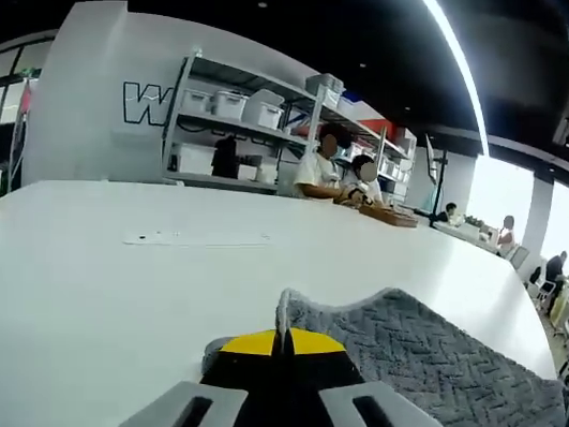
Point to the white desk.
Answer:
(92, 283)

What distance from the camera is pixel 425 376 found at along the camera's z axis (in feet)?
0.38

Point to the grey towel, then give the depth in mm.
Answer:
(435, 353), 143 mm

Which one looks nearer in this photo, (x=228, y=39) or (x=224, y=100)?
(x=224, y=100)

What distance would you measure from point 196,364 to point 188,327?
1.58 inches

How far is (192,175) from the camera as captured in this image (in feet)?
6.41

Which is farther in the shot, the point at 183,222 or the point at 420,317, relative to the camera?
the point at 183,222

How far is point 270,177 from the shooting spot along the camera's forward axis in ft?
8.91

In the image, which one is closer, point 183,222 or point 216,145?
point 183,222

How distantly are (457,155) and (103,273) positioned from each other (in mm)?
6328

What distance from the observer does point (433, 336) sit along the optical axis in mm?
170

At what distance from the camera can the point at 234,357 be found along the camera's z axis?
7.5 cm

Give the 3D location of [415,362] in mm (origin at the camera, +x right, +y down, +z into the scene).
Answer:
(110, 120, 133)

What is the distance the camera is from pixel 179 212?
0.49 m

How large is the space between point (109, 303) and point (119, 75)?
2710mm

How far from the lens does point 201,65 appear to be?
180.7 cm

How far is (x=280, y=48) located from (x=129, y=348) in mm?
3461

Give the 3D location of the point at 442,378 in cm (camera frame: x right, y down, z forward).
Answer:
(13.0, 12.8, 11.1)

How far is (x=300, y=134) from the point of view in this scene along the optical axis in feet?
9.46
